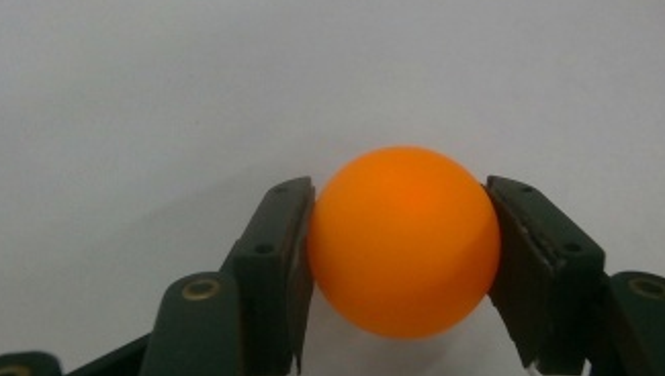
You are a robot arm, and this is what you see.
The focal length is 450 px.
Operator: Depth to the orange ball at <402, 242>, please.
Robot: ~6.9 cm
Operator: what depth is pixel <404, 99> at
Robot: ~15.7 cm
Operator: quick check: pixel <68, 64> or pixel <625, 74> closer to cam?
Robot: pixel <68, 64>
